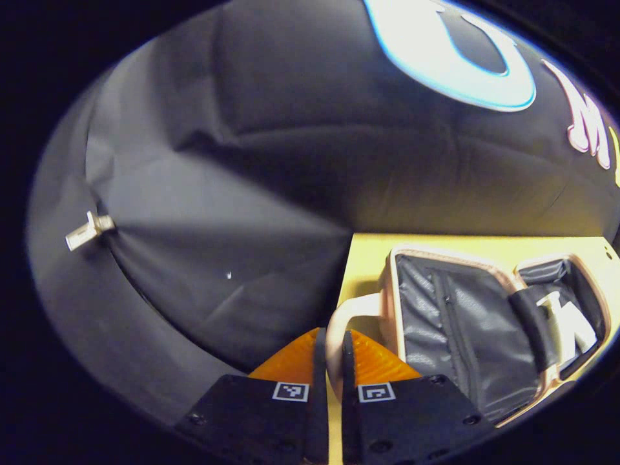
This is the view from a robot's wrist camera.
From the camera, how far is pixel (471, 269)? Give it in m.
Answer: About 0.239 meters
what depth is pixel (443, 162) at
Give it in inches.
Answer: About 10.2 inches
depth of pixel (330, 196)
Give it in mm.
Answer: About 375 millimeters
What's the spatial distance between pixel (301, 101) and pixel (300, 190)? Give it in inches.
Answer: About 7.1 inches
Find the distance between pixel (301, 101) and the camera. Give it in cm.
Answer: About 23.0 centimeters
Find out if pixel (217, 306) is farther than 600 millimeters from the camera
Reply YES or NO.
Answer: NO
